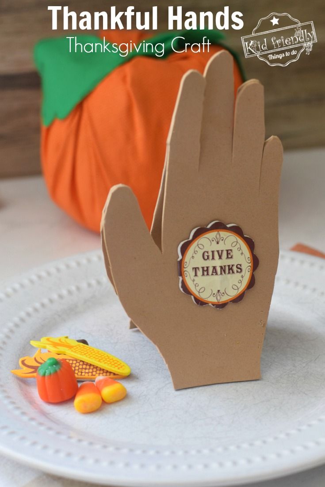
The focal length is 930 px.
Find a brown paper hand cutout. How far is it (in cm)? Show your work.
Location: (199, 199)
Endpoints: (182, 387), (223, 51)
Span in pixels = sqrt((223 - 182)^2 + (387 - 51)^2) = 338 px
Real span: about 16.7 cm
Depth = focal length * real span / span in pixels = 930 * 16.7 / 338 = 45.9 cm
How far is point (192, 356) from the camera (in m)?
0.472
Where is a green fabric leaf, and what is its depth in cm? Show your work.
Location: (91, 67)
Endpoints: (43, 84), (221, 32)
Span in pixels = sqrt((221 - 43)^2 + (84 - 32)^2) = 185 px
Real span: about 12.9 cm
Depth = focal length * real span / span in pixels = 930 * 12.9 / 185 = 64.8 cm
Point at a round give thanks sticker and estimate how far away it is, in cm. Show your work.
Location: (217, 265)
Endpoints: (205, 304), (228, 225)
Span in pixels = sqrt((228 - 205)^2 + (304 - 225)^2) = 82 px
Real span: about 4.1 cm
Depth = focal length * real span / span in pixels = 930 * 4.1 / 82 = 46.5 cm
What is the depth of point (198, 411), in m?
0.455
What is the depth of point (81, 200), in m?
0.648
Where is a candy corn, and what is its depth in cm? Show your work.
Location: (110, 389)
Endpoints: (95, 380), (123, 397)
Span in pixels = sqrt((123 - 95)^2 + (397 - 380)^2) = 33 px
Real span: about 1.6 cm
Depth = focal length * real span / span in pixels = 930 * 1.6 / 33 = 45.1 cm
